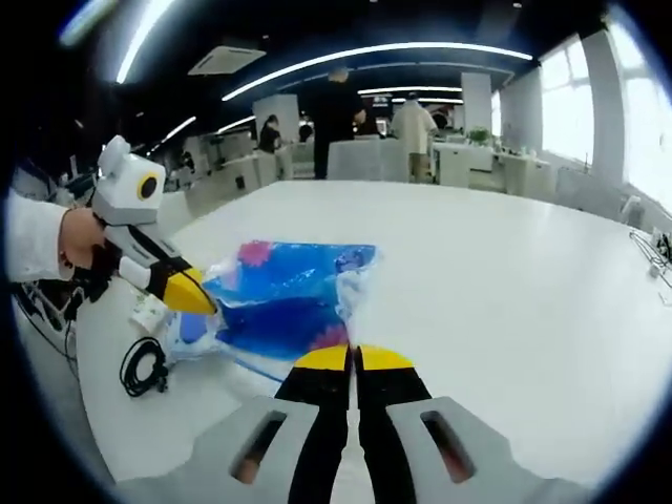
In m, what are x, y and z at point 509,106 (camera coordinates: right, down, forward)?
(3.920, -3.356, 3.461)

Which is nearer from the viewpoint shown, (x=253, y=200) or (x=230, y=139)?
(x=253, y=200)

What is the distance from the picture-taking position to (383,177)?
109.4 centimetres

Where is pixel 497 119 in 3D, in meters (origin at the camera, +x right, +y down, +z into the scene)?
(3.728, -3.146, 3.914)

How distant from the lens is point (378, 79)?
412.4cm

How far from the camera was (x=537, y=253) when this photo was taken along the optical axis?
347 millimetres

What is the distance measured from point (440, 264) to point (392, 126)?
2.496 metres

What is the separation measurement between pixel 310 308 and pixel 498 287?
0.310 metres

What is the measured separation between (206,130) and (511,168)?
6.200 m

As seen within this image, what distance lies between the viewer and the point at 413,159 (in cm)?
233.1

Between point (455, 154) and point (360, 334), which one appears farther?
point (455, 154)

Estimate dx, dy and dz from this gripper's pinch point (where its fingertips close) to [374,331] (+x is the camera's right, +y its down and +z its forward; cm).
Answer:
(2.2, 5.1, 13.3)

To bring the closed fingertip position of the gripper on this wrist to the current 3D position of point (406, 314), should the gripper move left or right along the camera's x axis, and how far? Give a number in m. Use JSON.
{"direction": "right", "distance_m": 0.068}

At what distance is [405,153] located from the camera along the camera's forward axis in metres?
1.026

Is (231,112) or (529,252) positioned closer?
(529,252)

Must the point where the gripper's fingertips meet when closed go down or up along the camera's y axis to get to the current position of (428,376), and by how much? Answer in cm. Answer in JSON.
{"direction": "down", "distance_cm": 8.3}

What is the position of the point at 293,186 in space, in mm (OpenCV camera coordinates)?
(-256, -282, 1013)

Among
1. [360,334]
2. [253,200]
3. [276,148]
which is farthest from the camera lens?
[276,148]

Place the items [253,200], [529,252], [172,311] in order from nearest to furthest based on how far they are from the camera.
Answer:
[172,311] → [529,252] → [253,200]

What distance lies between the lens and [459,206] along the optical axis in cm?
60.4

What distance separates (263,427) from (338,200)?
719 mm

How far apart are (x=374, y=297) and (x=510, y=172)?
3.568 m

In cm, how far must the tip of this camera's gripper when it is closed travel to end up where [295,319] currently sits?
4.5

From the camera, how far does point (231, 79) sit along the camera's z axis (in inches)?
122.49

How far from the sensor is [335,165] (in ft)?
3.809

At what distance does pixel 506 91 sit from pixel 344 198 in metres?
6.056

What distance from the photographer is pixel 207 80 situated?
2732 mm
